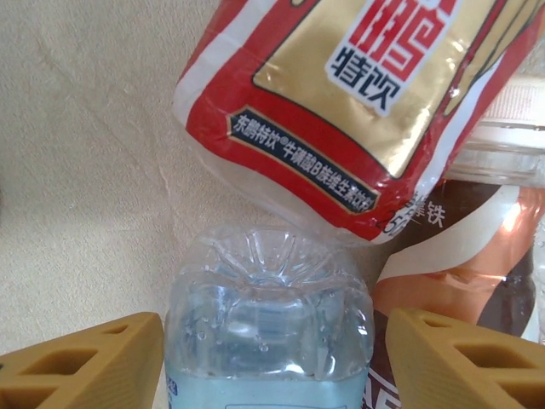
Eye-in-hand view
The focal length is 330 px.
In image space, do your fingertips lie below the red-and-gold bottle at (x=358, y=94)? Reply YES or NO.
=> YES.
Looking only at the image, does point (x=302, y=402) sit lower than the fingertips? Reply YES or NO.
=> YES.
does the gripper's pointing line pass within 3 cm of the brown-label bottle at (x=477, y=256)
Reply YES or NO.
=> NO
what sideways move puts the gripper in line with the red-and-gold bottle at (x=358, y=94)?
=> Something like 0.014 m right.
